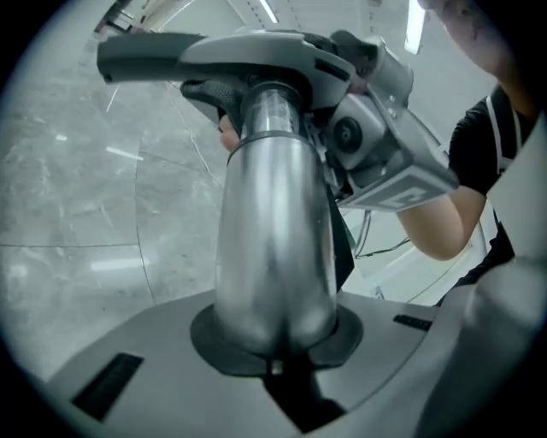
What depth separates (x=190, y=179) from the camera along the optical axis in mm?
560

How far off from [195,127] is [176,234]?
1071mm

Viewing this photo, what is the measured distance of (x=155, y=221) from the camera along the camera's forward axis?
0.319 m

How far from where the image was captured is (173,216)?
1.263 ft

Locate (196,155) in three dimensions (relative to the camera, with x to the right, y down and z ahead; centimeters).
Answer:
(-49.3, -39.2, 70.8)

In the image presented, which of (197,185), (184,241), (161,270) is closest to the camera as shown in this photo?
(161,270)

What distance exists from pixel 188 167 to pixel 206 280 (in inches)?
22.40

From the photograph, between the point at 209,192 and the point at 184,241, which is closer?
the point at 184,241

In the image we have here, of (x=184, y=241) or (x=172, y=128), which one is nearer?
(x=184, y=241)

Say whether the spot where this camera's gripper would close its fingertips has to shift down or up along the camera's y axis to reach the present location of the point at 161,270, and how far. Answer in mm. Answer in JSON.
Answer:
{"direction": "down", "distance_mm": 91}

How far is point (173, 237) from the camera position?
0.351 meters

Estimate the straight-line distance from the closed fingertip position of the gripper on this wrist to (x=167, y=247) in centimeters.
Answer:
38.4

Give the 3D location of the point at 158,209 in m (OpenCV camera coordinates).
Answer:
(-0.381, -0.024, 0.345)

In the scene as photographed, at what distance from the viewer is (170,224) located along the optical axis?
1.186 ft

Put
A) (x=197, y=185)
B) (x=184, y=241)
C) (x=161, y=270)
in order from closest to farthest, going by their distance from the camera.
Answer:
(x=161, y=270) < (x=184, y=241) < (x=197, y=185)

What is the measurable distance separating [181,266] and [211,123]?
1.822m

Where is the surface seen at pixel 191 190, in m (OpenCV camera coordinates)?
(-0.376, -0.121, 0.534)

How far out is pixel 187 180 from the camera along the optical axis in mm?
538

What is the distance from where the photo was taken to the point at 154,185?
14.37 inches

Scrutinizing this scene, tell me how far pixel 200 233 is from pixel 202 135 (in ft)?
3.282

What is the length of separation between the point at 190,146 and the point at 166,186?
1.511 ft

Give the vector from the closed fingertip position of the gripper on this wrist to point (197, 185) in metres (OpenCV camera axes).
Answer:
(-0.391, -0.211, 0.474)

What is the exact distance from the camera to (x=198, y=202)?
1.751 ft

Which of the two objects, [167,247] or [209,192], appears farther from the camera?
[209,192]

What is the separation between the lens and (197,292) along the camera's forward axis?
1.032 ft

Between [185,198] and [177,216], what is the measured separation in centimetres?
10.7
